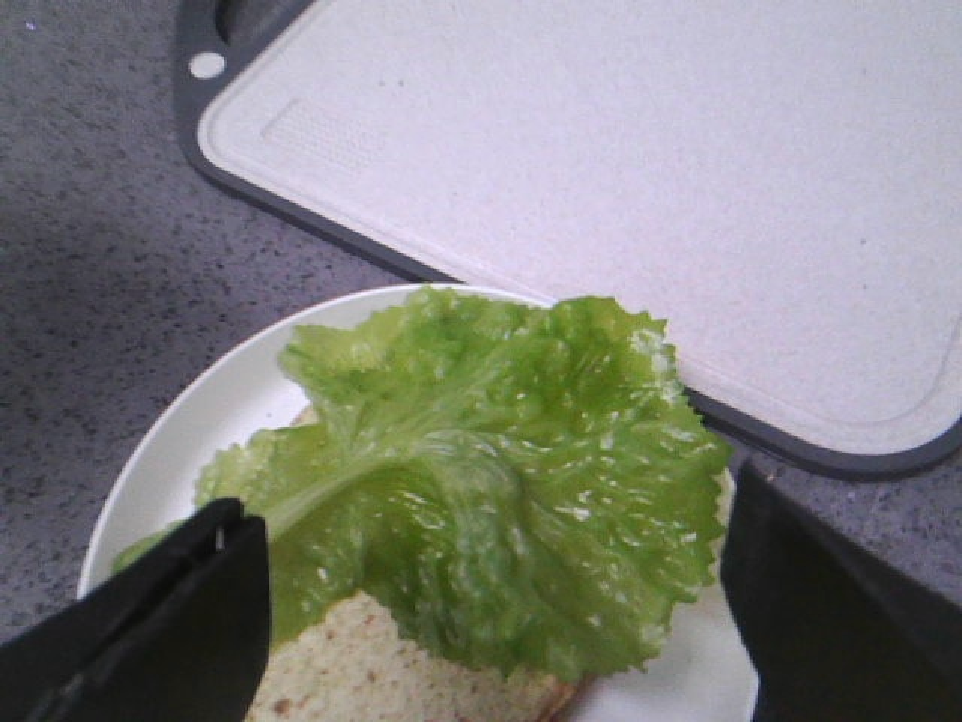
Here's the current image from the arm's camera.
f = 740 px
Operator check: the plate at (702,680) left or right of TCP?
Right
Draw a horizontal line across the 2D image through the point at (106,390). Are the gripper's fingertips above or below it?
Below
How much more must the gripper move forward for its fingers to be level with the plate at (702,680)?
0.050 m
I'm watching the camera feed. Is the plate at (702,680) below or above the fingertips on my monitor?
Below
